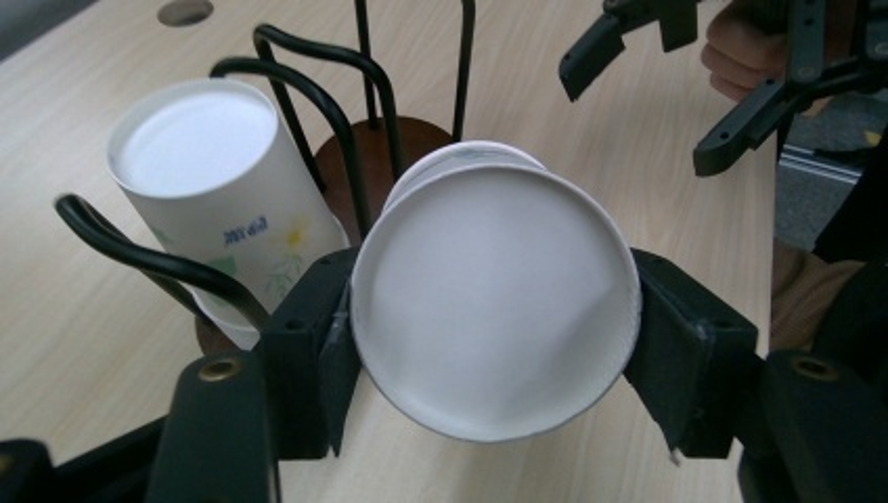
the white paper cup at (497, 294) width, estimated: 5 centimeters
